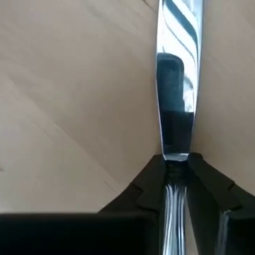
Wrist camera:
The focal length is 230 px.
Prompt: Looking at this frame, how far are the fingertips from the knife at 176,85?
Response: The fingertips are 38 mm from the knife at 176,85.

